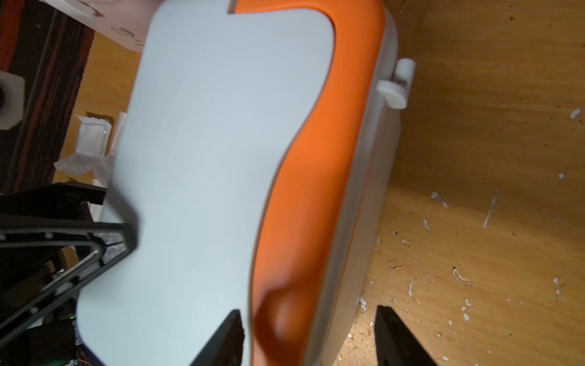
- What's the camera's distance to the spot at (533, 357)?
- Approx. 17.0 cm.
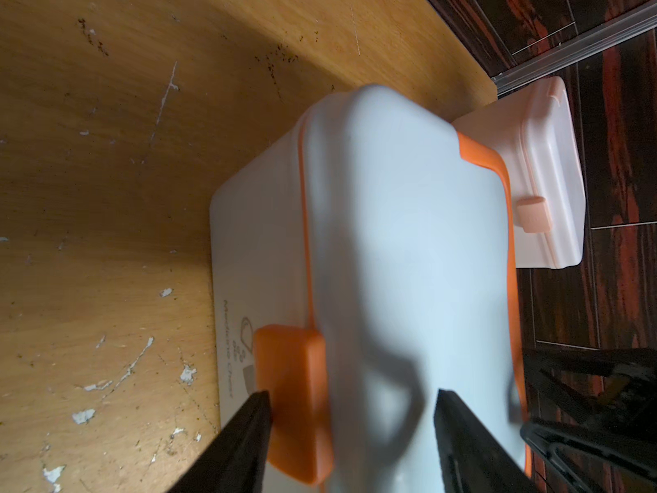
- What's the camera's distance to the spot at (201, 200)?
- Approx. 20.5 cm.
